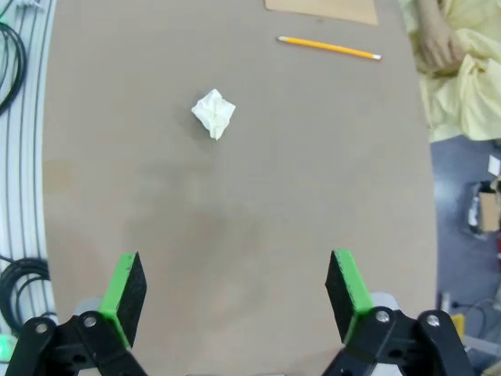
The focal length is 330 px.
1. Measured side to side, is the paper ball seen at 214,113 larger than 100 mm? Return JSON.
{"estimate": false}
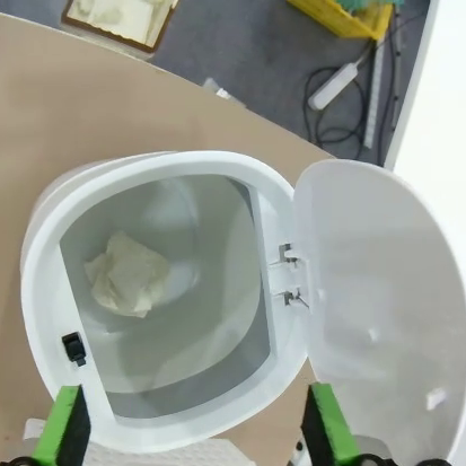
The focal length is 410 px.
2. Measured side to side, is the crumpled paper seen at 128,274 larger than 80 mm? Return JSON.
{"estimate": false}
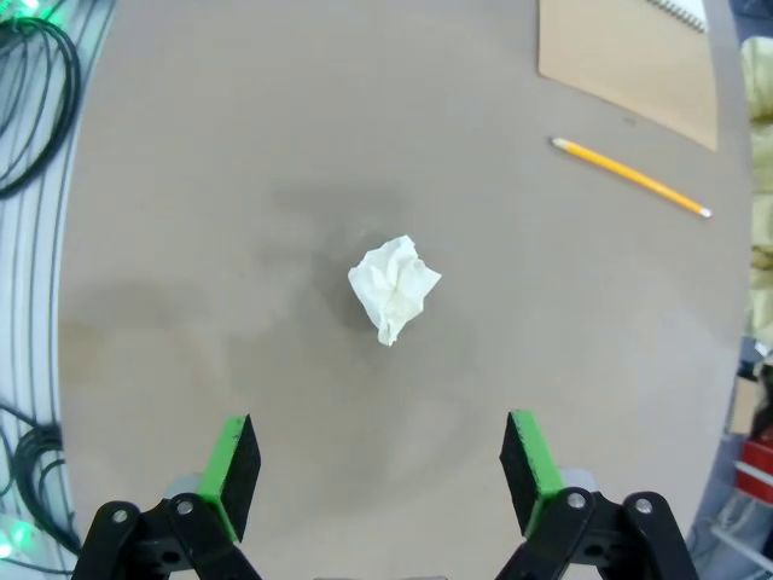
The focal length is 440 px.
3. Measured side to side, is the wad seen at 394,288 larger than 30 mm? Return JSON.
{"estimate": true}
